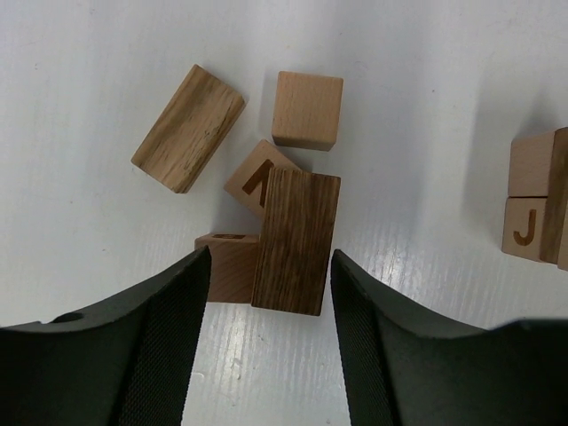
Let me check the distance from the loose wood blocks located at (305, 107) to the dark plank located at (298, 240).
6.0 cm
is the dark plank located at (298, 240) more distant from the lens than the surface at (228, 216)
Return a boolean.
False
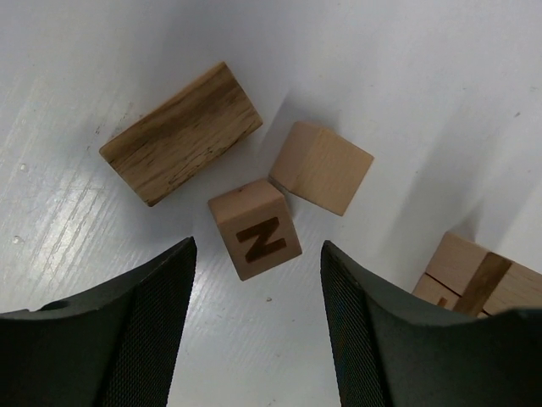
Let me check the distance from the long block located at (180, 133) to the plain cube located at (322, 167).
5.8 cm
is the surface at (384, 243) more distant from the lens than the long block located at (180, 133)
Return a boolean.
True
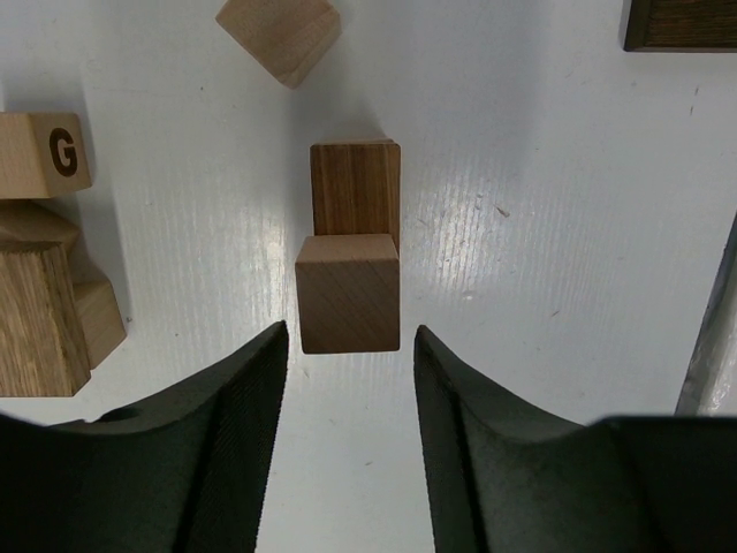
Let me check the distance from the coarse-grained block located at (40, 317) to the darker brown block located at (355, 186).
12.4 cm
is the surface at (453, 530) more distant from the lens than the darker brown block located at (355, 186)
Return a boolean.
False
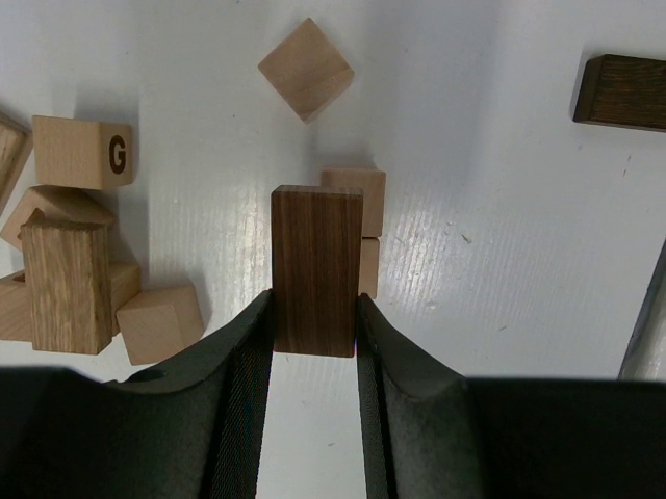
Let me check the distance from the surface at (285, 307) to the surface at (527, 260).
14.7 cm
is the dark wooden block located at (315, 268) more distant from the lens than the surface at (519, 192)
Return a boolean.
False
